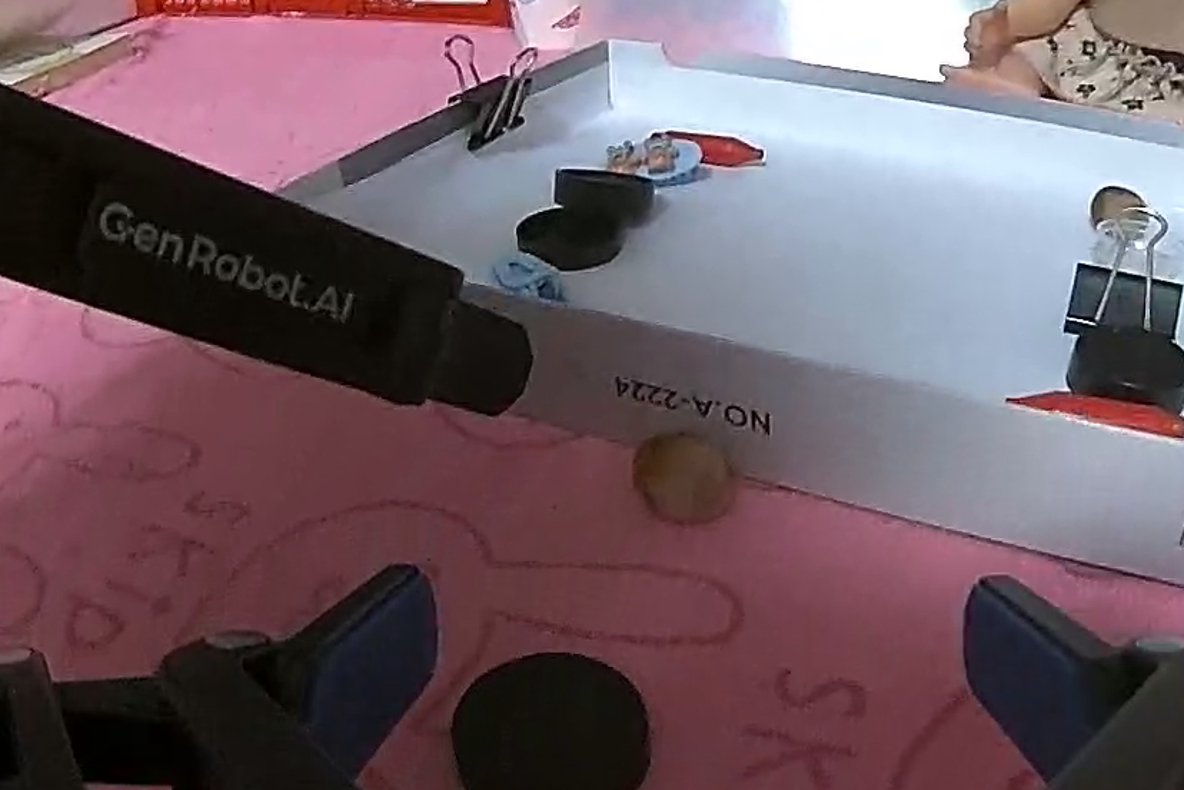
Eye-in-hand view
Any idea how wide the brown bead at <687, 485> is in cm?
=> 2.2
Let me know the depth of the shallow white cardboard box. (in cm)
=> 31.2
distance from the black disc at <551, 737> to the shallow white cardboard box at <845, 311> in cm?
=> 17.4
